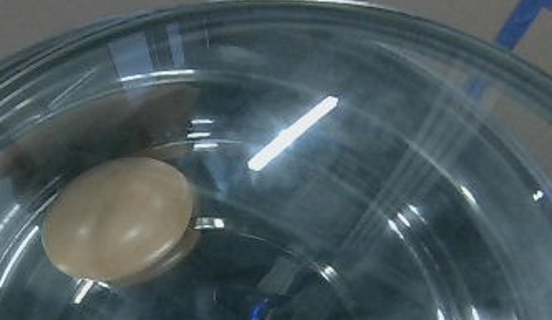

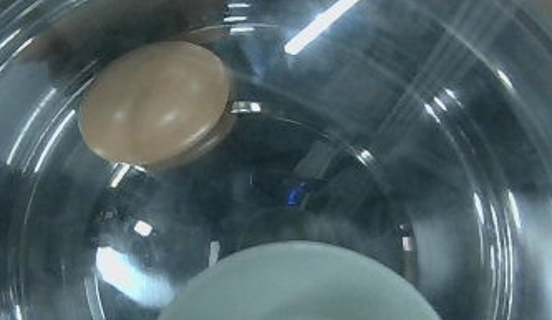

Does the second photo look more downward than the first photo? yes
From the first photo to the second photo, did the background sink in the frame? no
